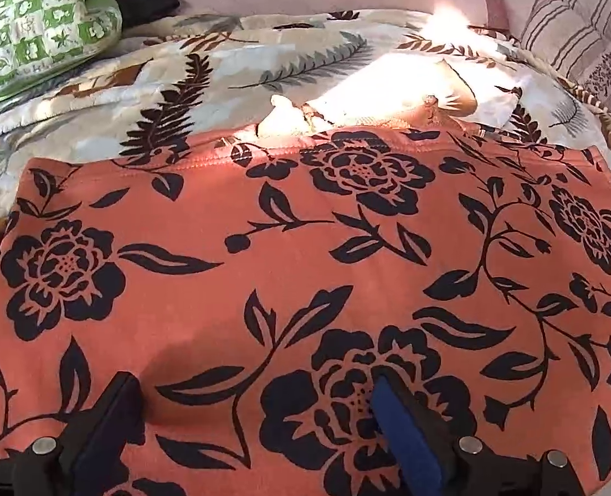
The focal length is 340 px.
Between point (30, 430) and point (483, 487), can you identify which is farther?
point (30, 430)

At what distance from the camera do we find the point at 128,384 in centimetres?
9.0

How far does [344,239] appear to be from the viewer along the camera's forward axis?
0.15m

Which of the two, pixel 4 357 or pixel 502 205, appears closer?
pixel 4 357

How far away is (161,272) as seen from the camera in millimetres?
137

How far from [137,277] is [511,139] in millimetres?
308

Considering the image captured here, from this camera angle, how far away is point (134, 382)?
0.310ft

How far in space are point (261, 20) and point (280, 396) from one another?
55.3 centimetres

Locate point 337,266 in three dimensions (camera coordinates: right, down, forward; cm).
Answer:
(1.3, 0.8, 14.3)

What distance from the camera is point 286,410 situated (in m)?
0.10

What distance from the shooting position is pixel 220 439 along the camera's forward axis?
9.4 cm

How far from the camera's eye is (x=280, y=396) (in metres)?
0.10

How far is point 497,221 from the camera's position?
6.69 inches

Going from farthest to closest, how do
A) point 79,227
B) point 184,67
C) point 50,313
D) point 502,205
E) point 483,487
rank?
point 184,67
point 502,205
point 79,227
point 50,313
point 483,487

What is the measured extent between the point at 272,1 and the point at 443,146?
1.442 ft

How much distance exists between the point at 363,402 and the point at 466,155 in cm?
18.3

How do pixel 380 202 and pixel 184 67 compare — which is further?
pixel 184 67

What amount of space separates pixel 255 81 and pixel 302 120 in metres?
0.14

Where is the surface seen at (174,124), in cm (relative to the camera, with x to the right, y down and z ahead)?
(-10.9, -11.0, 26.6)

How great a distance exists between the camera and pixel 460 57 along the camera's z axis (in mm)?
419

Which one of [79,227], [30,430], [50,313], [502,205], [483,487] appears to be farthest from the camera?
[502,205]

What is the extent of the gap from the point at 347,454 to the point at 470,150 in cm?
21.4

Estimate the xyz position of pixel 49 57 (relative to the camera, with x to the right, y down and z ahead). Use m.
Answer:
(-0.323, -0.273, 0.305)
